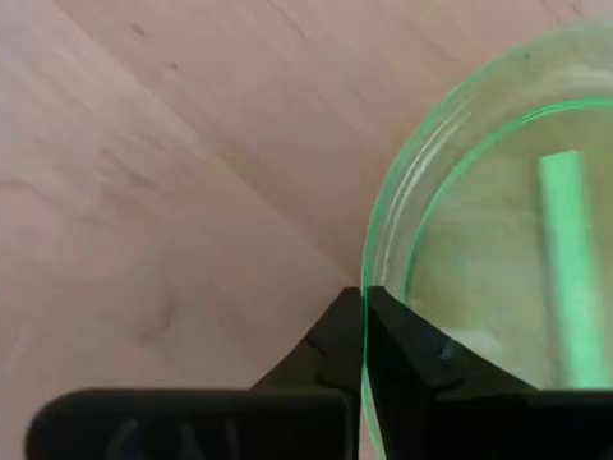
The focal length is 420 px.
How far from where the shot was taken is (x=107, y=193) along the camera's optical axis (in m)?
0.093

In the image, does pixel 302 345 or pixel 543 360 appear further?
pixel 543 360

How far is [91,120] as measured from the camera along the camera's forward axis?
0.298 ft

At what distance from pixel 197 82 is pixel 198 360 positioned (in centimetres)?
6.6

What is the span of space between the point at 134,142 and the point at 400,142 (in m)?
0.064

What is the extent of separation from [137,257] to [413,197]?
0.070m

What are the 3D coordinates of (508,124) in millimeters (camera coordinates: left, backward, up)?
(-56, -113, 29)

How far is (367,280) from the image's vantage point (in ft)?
0.358

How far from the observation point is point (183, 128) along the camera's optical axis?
9.5 cm

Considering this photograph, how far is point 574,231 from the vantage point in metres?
0.121

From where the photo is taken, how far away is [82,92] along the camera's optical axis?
0.090 meters

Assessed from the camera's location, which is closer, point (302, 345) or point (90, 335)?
point (302, 345)

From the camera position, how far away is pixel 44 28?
87mm

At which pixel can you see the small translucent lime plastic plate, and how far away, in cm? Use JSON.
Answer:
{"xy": [548, 243], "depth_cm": 12.0}

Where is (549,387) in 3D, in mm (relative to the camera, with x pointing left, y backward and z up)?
(-77, -128, -50)

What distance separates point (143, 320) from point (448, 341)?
0.224 feet

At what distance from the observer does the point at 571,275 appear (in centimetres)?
12.3

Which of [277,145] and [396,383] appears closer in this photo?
[396,383]
